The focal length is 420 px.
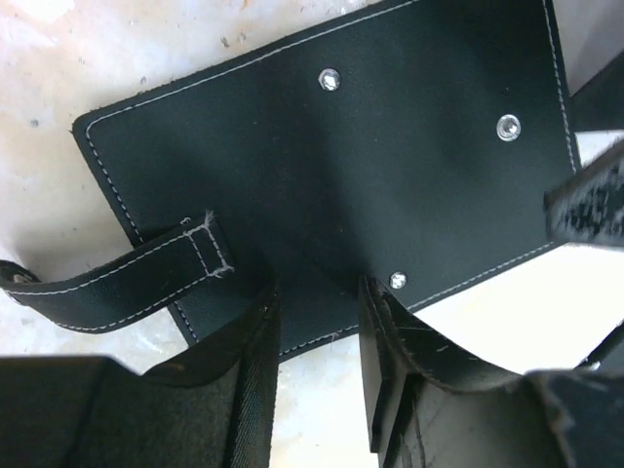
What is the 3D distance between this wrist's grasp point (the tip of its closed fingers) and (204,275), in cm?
4.2

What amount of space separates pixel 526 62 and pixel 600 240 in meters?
0.08

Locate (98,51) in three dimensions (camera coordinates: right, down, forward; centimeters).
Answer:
(-6.5, -5.6, 13.0)

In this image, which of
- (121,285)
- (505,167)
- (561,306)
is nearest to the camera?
(121,285)

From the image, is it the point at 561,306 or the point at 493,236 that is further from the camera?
the point at 561,306

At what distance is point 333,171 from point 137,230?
2.62 inches

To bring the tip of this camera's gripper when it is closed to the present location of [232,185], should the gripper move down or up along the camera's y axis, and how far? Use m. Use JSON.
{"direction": "up", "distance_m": 0.035}

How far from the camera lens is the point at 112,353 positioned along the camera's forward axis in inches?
6.17

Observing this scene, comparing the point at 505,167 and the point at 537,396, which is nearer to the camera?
the point at 537,396

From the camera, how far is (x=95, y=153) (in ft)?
0.43

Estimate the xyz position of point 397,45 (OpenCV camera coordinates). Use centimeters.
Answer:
(2.7, -6.0, 13.2)

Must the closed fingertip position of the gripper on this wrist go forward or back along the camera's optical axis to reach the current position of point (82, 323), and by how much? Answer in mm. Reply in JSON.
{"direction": "back", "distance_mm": 21}

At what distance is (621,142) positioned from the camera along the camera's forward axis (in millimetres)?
82

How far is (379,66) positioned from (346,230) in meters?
0.06

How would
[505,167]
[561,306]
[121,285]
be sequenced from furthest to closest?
1. [561,306]
2. [505,167]
3. [121,285]

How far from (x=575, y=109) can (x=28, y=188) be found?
0.19 m

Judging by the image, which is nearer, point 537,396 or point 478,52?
point 537,396

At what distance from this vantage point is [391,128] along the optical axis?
13.9cm

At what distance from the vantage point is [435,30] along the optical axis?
0.436 ft

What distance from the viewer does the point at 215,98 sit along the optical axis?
0.13 metres

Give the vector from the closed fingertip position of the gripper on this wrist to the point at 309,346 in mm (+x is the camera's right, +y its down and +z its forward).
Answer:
(-6, 23, 9)

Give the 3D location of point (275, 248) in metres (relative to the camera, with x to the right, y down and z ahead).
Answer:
(-0.012, 0.005, 0.145)

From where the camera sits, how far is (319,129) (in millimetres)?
136

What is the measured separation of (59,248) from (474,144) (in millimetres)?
146

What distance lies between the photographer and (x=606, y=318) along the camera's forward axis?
181mm

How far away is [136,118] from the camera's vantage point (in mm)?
129

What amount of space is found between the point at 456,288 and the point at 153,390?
0.446 ft
